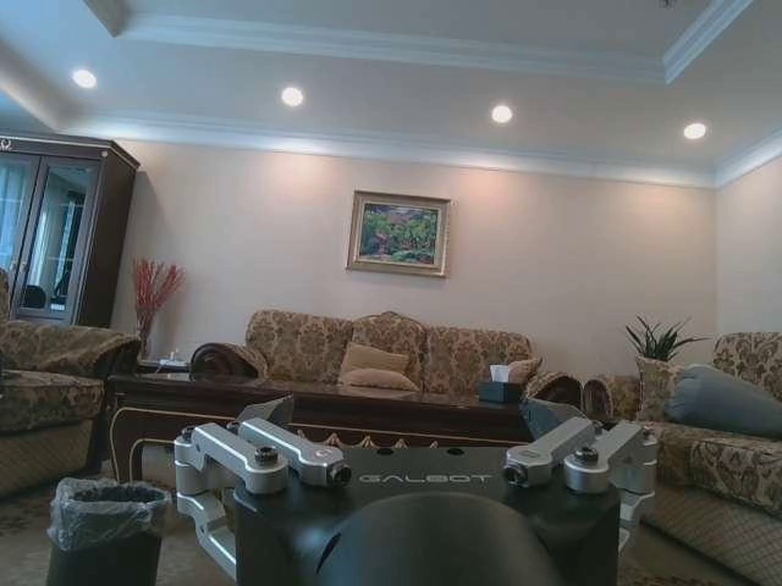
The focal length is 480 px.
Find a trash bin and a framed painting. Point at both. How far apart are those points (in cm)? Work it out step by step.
Trash bin: at (104, 526), depth: about 98.4 cm
Framed painting: at (400, 233), depth: about 386.1 cm
Difference in the image plane: about 121.2 cm
Depth difference = 386.1 - 98.4 = 287.7 cm
Distance = sqrt(difference in the image plane^2 + depth difference^2) = sqrt(121.2^2 + 287.7^2) = 312.2 cm
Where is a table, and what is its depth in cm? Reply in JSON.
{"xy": [307, 409], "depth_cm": 154.6}
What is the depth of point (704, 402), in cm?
201.1
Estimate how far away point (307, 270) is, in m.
3.820
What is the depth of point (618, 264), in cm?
385.5
